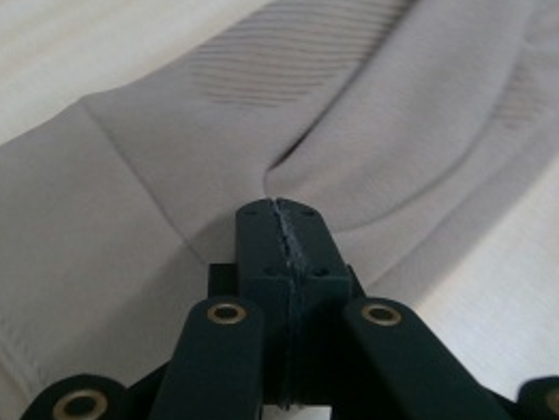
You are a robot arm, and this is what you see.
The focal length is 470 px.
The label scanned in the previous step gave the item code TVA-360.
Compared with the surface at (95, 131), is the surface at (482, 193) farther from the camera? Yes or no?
Yes.
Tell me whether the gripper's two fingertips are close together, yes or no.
Yes, the two fingertips are close together.
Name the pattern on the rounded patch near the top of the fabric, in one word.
Striped
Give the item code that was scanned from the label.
The scanned item code was TVA-360.
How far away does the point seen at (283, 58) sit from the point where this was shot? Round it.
In camera coordinates, the point seen at (283, 58) has a depth of 13 centimeters.
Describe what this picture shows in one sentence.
A dark robot gripper is positioned over a piece of greyish fabric with folds and seams, lying on a pale surface.
